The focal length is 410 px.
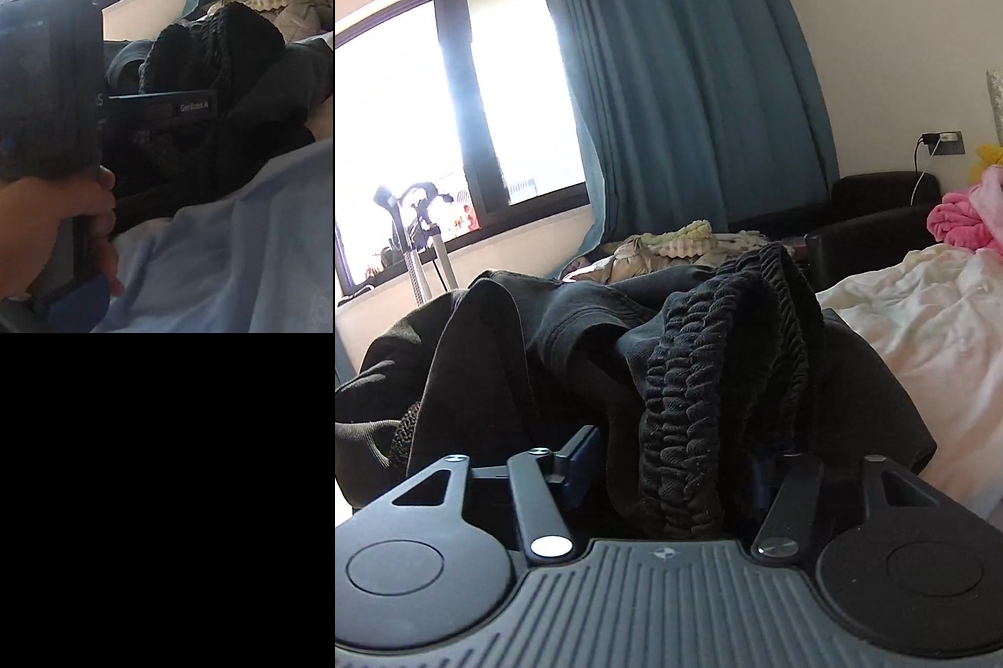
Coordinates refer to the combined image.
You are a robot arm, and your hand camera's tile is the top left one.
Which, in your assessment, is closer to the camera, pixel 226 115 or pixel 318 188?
pixel 318 188

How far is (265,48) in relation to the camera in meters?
0.410

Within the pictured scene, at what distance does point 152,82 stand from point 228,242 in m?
0.145

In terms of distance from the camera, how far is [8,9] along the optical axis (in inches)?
6.83

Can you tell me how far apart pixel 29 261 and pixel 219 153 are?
8.15 inches

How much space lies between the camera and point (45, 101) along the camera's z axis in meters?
0.185

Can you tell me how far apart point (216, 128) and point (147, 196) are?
0.089 meters

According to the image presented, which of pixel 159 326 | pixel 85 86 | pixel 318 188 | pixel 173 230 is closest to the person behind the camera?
pixel 85 86

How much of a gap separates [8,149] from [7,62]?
0.042m

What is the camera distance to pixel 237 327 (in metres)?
0.213

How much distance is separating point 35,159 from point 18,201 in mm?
22

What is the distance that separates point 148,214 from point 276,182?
0.409 ft

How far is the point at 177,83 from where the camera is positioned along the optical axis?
1.131 ft

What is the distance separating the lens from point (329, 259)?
22.3 centimetres

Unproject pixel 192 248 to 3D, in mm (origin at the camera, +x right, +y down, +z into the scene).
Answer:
(19, 63, 313)

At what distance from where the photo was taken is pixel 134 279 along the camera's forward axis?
0.992ft

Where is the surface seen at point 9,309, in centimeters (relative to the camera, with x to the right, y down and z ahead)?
(-3.7, 3.2, 8.6)

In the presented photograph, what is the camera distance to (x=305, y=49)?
0.430 meters

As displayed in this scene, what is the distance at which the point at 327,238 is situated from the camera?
0.781ft

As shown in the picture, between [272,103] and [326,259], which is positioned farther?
[272,103]

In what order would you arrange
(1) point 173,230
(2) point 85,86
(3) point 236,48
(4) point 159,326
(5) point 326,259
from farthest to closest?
(3) point 236,48, (1) point 173,230, (4) point 159,326, (5) point 326,259, (2) point 85,86

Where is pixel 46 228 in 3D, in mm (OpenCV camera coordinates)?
(-58, 29, 190)

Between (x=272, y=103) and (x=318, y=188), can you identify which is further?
(x=272, y=103)
